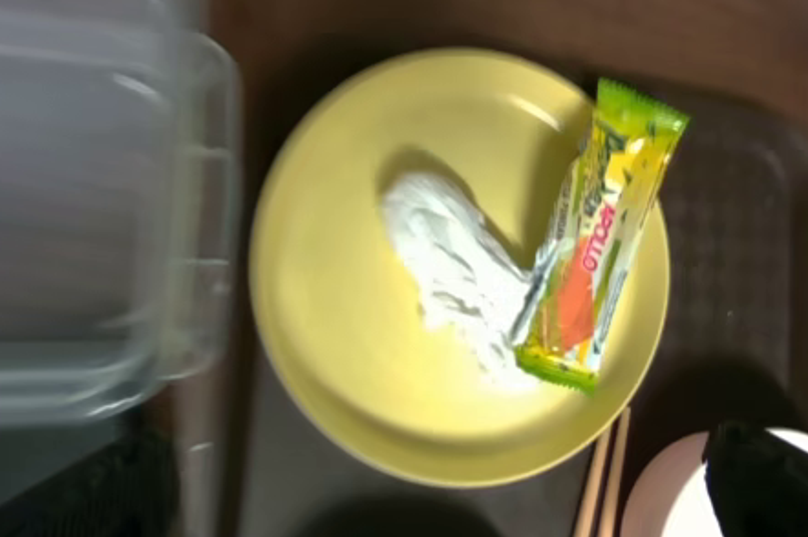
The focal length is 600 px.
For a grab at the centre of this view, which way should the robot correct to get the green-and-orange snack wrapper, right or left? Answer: right
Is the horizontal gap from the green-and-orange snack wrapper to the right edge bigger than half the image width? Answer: no
